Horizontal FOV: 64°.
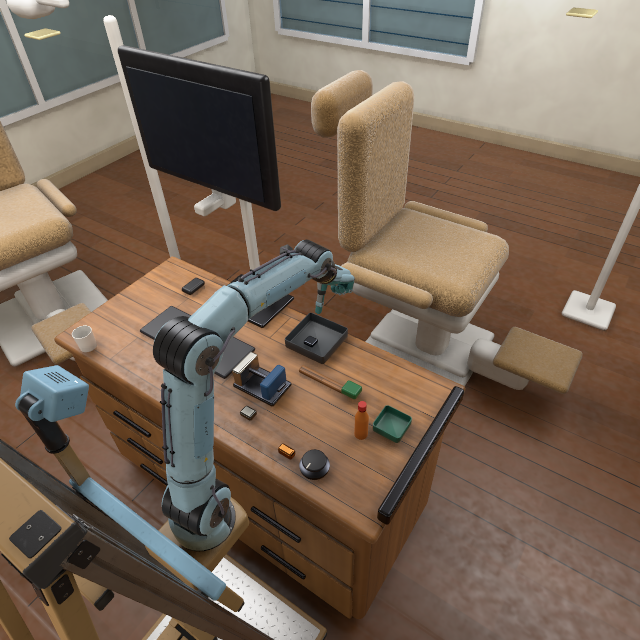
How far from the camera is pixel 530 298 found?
3.466m

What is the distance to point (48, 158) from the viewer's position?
4.635m

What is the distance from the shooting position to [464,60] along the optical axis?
4.879 meters

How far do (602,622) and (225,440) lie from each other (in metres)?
1.692

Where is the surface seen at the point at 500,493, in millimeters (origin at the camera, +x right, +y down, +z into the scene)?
(865, 832, 2453)

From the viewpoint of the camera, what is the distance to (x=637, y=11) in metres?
3.993

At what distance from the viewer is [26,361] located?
3.170 meters

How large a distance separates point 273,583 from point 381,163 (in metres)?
1.940

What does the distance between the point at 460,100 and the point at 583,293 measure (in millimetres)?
2713

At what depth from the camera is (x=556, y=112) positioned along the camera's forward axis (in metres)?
4.741

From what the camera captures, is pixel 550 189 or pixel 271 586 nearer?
pixel 271 586

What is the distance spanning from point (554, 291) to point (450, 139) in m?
2.462

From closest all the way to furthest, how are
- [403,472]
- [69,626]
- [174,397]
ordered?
1. [69,626]
2. [174,397]
3. [403,472]

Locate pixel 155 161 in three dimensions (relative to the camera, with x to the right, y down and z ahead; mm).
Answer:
(-567, -546, 1763)

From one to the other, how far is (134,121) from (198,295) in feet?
3.007

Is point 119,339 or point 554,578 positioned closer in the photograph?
point 119,339

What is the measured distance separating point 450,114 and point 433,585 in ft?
15.170

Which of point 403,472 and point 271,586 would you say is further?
point 271,586

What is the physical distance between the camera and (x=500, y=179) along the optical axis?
4660 mm

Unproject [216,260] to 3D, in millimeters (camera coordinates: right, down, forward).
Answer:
(-786, -452, 3886)

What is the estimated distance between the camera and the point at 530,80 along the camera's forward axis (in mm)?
4707

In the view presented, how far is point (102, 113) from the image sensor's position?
491.0 centimetres

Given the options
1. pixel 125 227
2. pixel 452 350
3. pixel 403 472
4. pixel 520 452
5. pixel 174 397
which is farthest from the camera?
pixel 125 227
